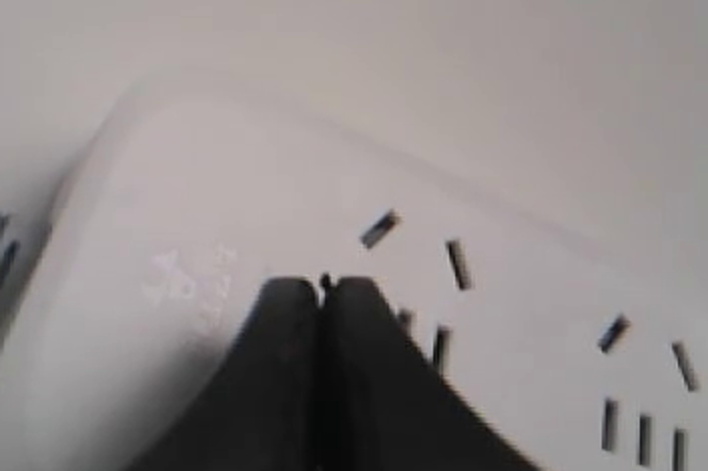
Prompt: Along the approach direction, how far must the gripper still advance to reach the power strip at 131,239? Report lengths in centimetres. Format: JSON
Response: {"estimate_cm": 1.8}

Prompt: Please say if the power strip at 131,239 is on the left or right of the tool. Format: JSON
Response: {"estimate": "left"}

